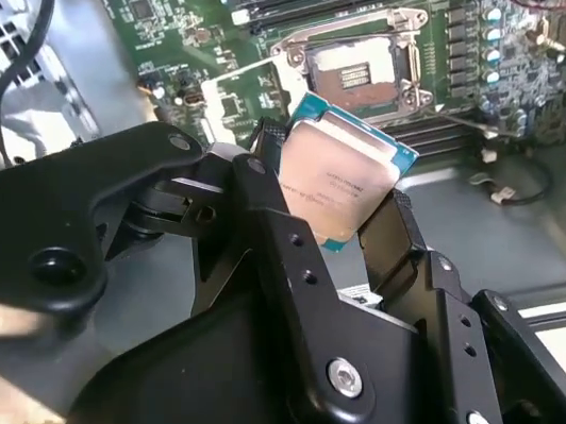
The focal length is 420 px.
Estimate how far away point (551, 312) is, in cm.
21.1
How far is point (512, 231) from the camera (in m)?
0.271
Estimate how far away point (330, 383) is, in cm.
6.1
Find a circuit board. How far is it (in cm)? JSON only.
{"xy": [400, 29], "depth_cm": 26.9}
